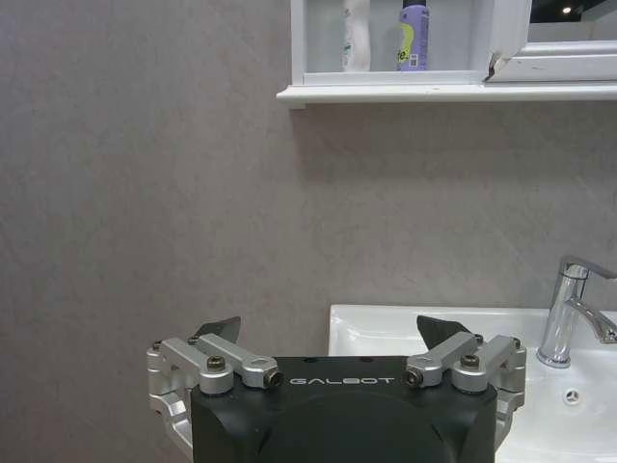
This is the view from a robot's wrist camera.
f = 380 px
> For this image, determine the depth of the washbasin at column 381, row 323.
711 millimeters
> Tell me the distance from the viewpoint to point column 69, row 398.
863 millimeters
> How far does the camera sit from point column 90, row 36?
666 millimeters
